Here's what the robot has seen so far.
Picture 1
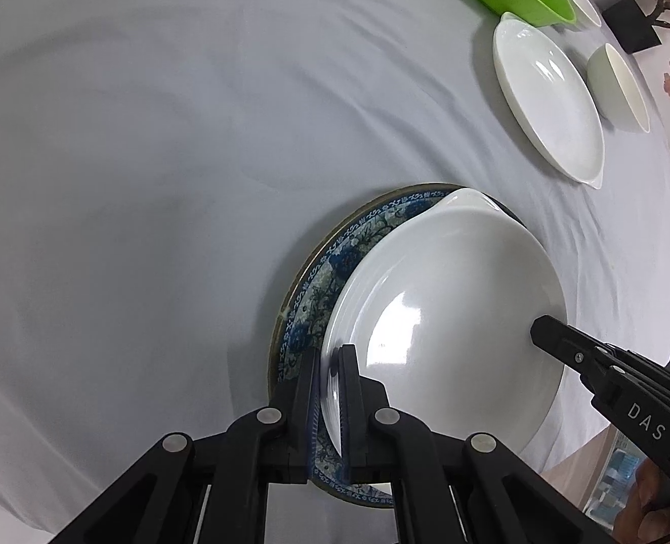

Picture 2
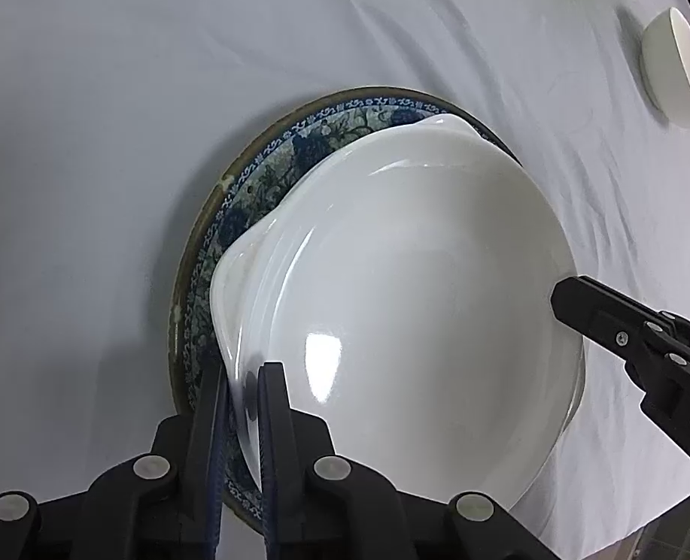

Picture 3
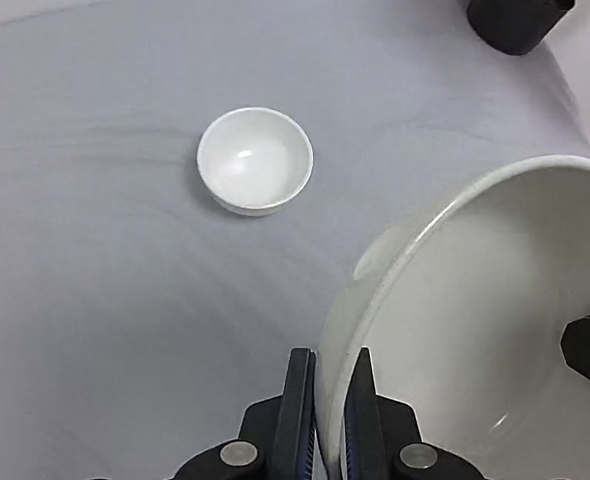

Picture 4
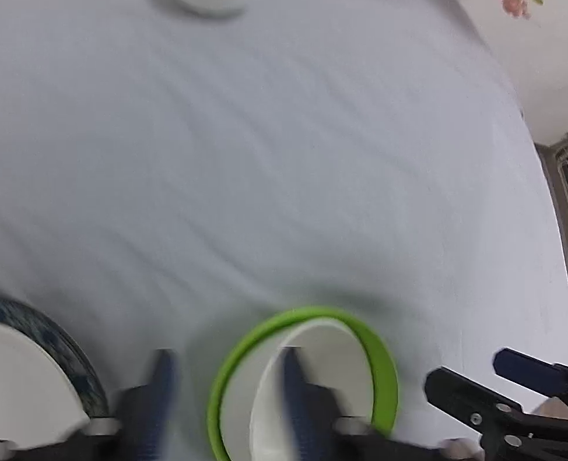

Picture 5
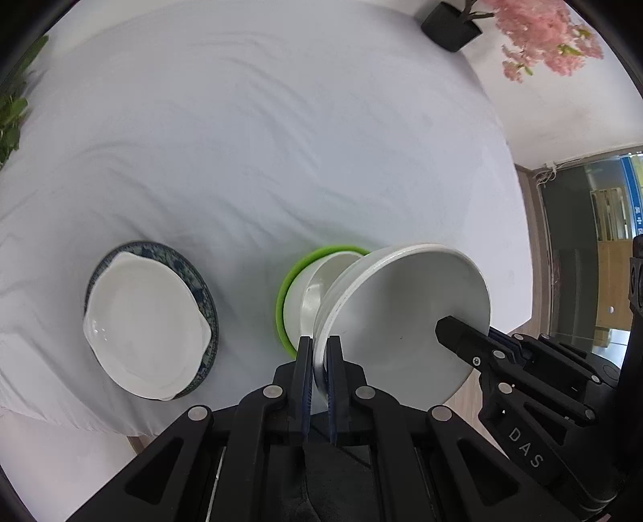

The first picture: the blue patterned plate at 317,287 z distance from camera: 12.9 centimetres.
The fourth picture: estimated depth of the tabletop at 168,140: 23.9 centimetres.
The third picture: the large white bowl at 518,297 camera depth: 13.8 centimetres.
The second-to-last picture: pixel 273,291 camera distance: 23.7 centimetres.
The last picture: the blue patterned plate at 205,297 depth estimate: 20.6 centimetres.
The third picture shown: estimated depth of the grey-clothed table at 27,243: 36.1 centimetres.
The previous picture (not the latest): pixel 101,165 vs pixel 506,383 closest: Pixel 101,165.
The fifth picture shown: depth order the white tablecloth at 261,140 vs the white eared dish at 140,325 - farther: The white tablecloth.
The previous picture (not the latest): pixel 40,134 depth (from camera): 20.7 centimetres.
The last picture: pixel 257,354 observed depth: 22.8 centimetres.
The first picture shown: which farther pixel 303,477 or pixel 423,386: Pixel 423,386.
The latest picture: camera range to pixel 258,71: 21.8 centimetres.
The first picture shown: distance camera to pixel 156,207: 11.7 centimetres.
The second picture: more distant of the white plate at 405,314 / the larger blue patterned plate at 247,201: The white plate.
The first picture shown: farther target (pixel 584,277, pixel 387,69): Pixel 584,277.
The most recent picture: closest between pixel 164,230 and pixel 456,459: Pixel 456,459.
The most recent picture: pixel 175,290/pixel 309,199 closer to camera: Pixel 175,290.
